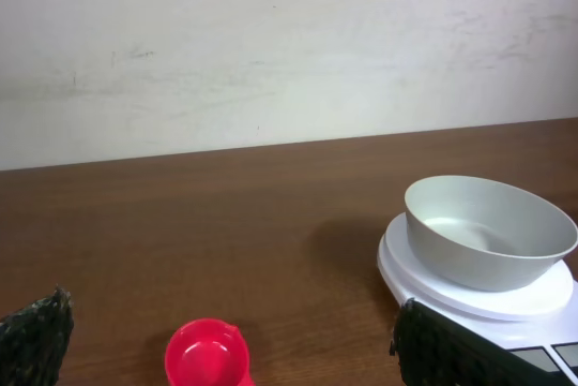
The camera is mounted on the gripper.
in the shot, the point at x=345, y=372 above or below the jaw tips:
below
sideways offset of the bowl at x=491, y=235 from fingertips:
right: 236 mm
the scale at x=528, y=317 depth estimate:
259 mm
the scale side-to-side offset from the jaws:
right: 218 mm
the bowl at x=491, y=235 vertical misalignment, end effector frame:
down: 104 mm
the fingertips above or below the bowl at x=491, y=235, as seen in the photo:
below
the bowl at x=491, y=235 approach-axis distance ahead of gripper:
201 mm
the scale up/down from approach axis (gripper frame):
down: 126 mm
